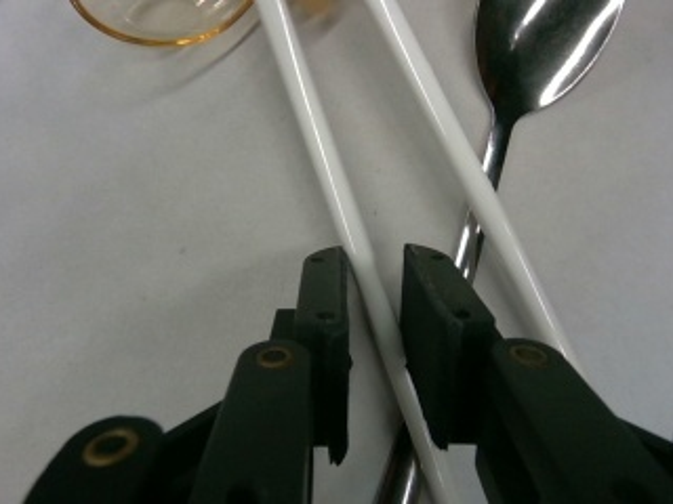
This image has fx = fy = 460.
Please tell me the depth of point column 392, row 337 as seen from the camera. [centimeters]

10.0 cm

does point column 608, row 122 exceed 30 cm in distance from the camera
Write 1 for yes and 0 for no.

0

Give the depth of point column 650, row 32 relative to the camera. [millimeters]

129 mm

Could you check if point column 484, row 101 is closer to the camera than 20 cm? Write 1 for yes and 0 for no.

1

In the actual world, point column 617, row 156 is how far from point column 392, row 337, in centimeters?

8.1 cm

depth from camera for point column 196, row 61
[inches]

4.5 in

